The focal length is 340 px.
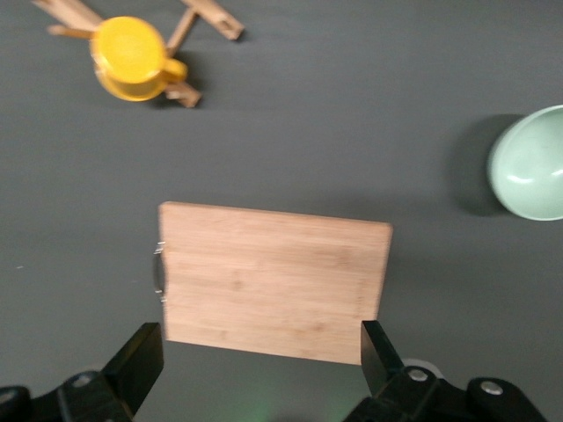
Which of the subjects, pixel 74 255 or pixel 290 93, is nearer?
pixel 290 93

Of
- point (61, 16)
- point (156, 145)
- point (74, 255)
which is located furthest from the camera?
point (74, 255)

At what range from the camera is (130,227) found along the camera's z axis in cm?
52.2

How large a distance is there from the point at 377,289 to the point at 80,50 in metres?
0.53

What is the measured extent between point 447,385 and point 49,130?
57.3 centimetres

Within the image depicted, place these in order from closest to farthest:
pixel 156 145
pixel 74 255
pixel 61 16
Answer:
pixel 61 16 → pixel 156 145 → pixel 74 255

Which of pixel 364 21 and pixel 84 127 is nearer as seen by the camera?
pixel 364 21

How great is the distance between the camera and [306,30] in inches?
16.50

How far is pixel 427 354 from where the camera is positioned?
54.1 cm

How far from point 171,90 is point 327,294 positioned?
0.35m

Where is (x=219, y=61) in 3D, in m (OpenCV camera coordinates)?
(-0.084, -0.199, 0.439)

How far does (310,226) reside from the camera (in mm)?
482

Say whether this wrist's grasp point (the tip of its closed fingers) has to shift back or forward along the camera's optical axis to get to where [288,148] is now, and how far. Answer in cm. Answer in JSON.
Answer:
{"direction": "forward", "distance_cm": 30.0}

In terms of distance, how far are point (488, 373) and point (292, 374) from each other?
0.32 metres

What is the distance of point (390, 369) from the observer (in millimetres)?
114

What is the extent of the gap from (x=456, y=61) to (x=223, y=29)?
28.8cm

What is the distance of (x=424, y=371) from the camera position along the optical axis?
4.21 inches

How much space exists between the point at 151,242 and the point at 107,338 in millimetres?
213

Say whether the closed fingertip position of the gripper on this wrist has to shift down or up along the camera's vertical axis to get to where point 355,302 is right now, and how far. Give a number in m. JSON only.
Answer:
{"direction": "down", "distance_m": 0.070}

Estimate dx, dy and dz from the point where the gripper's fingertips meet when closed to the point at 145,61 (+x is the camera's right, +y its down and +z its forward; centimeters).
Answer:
(-13.5, -22.3, 19.1)

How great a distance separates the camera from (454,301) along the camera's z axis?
50.9 cm

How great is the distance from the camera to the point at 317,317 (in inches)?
20.62

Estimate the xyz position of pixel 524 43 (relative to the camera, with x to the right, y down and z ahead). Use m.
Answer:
(0.286, -0.204, 0.402)

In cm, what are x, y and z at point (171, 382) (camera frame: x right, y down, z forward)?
(-20.3, 30.2, 60.7)

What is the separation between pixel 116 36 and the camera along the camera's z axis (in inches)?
13.43

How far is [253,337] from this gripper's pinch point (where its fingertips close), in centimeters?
40.8
